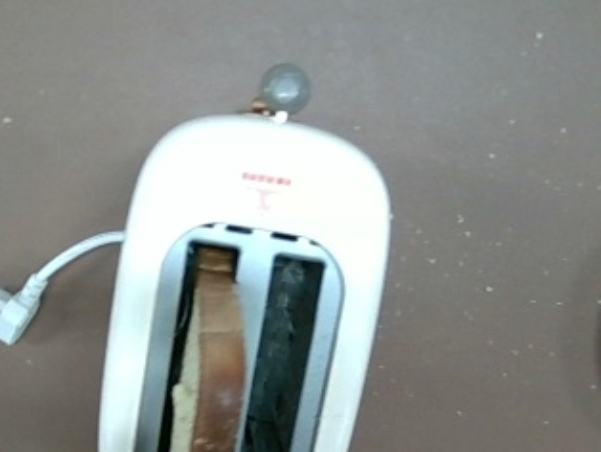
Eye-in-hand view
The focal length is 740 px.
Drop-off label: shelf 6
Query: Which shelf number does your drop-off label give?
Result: Shelf 6
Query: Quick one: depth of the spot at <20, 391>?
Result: The distance from the camera to the spot at <20, 391> is 505 mm.
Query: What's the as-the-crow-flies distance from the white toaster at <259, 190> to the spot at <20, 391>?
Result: In the real scene, the white toaster at <259, 190> and the spot at <20, 391> are separated by 274 mm, point to point.
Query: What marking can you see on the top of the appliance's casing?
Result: There is a small red printed marking near the end of the slots.
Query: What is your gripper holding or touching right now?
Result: Nothing that can be seen.
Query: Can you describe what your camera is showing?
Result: A white toaster with bread in one of its two slots sits on a brown surface scattered with crumbs, with its cord and plug to the left.
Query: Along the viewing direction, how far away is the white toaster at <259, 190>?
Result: The depth at the white toaster at <259, 190> is 348 mm.
